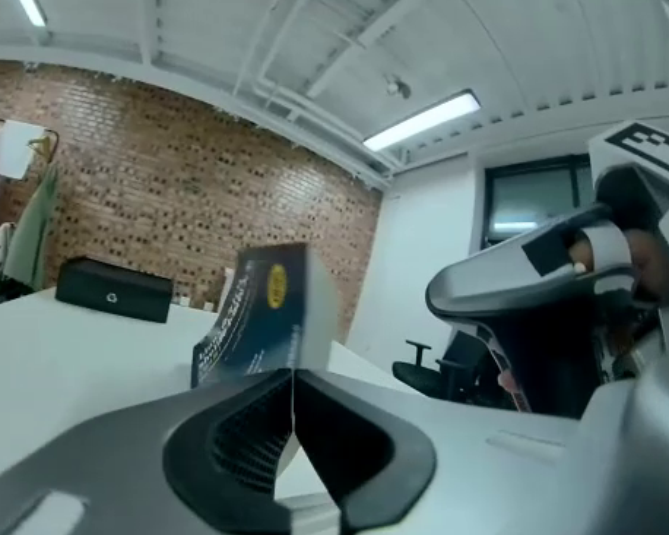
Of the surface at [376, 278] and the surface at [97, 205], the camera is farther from the surface at [376, 278].
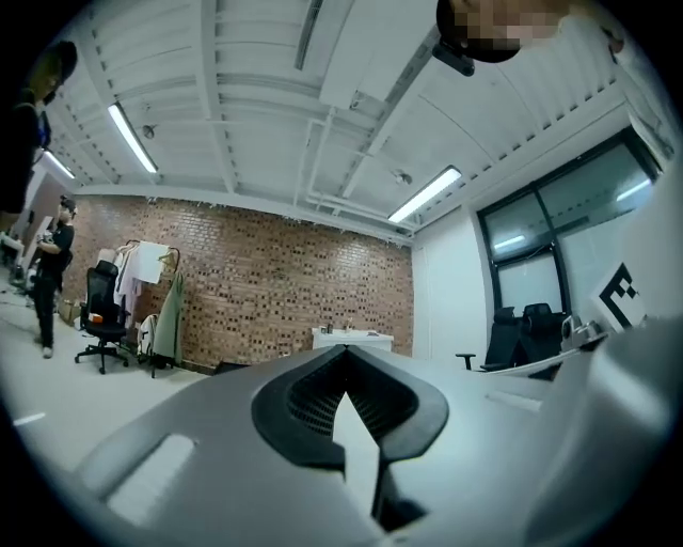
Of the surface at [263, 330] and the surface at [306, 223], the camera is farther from the surface at [306, 223].
